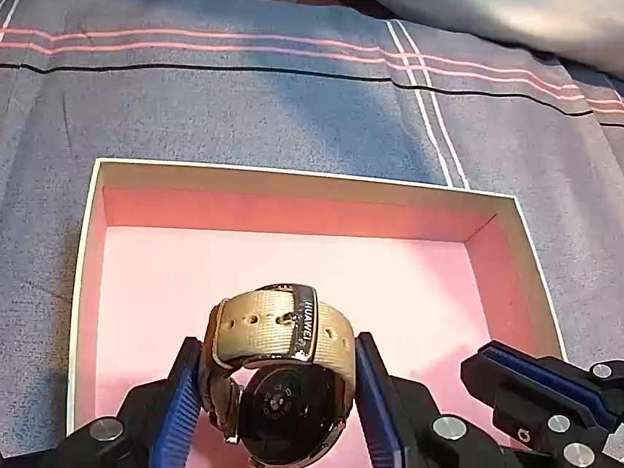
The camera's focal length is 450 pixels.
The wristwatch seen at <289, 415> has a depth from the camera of 12.3 centimeters.
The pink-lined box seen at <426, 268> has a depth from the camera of 23.0 centimeters.
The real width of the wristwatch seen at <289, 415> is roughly 3.7 centimeters.
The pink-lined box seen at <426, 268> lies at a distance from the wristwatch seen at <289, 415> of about 13.6 centimeters.
